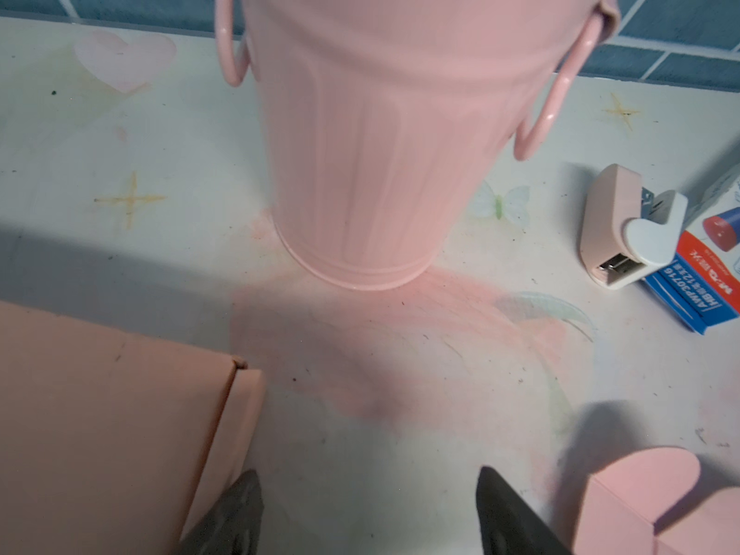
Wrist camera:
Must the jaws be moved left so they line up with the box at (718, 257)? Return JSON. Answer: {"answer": false}
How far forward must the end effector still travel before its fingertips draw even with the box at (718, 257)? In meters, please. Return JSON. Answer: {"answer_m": 0.105}
